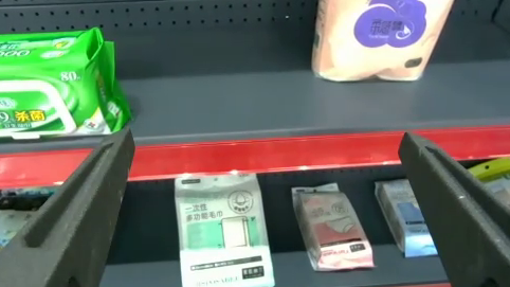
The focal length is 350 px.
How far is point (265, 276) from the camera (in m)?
0.665
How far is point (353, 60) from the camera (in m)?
0.446
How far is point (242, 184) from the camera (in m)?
0.744
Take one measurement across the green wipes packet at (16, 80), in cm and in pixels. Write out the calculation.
True size ≈ 11.6 cm
Endpoints: (15, 34), (19, 140)
Size in the image = √((19 - 15)² + (140 - 34)²) = 106 px
